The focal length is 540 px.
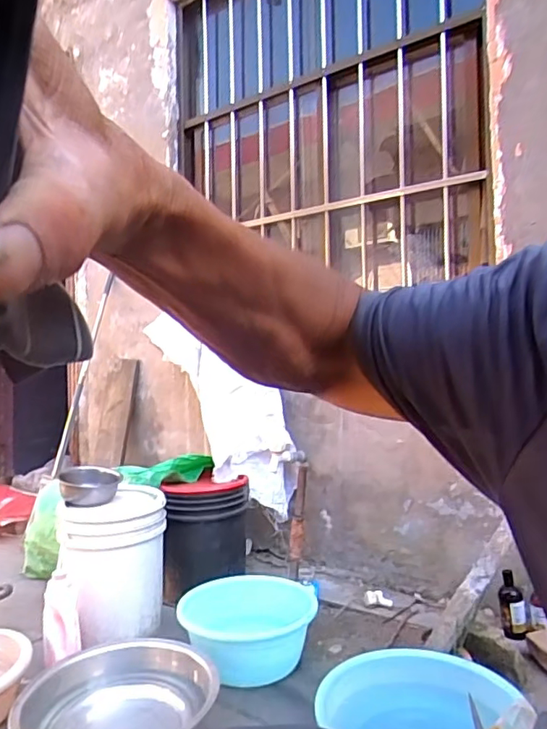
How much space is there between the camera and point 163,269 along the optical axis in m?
0.243

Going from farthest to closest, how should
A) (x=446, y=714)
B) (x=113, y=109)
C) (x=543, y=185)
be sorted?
(x=113, y=109)
(x=543, y=185)
(x=446, y=714)

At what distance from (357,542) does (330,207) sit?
1174 mm

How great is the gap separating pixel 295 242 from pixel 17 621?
1657 millimetres

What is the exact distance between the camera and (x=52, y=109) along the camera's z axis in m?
0.147

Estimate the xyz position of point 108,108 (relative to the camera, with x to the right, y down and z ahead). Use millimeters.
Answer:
(-753, -1170, 2463)

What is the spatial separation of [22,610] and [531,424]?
6.360ft

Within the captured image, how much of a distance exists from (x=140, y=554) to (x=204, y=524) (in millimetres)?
270

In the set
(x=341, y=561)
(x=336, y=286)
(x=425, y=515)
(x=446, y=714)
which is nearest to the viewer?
(x=336, y=286)

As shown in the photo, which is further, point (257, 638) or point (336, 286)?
point (257, 638)

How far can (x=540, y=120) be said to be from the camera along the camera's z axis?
4.507ft

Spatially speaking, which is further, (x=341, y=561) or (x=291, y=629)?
(x=341, y=561)

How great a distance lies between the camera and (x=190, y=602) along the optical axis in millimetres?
1391

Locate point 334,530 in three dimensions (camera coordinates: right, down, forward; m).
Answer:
(0.215, 0.584, 1.894)

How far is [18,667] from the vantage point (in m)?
1.202

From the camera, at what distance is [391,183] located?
5.918ft

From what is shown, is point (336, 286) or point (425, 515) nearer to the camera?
point (336, 286)

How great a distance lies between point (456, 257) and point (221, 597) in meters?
1.258

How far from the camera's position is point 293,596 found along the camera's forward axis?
4.742ft

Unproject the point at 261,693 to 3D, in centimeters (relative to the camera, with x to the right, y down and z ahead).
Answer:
(-2.8, 76.1, 124.5)

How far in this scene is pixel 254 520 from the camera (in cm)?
181.7

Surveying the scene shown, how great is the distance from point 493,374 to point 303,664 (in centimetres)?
131.7

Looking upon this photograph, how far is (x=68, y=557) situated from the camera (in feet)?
4.621
